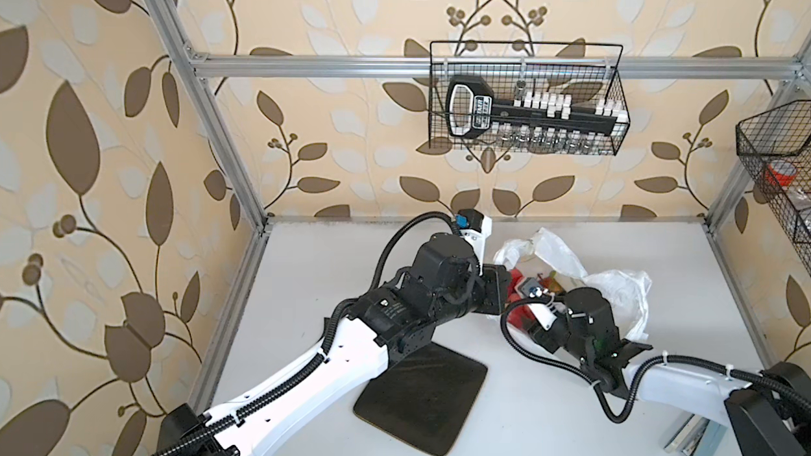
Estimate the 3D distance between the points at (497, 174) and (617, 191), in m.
0.309
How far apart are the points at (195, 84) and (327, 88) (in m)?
0.256
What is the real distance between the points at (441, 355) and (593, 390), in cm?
37.2
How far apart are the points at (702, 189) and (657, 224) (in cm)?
13.3
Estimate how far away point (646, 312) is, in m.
0.726
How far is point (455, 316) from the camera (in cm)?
62.2
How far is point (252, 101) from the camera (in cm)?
102.3
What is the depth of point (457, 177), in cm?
116.5
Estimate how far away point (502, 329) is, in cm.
71.1
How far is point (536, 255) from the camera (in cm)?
88.0
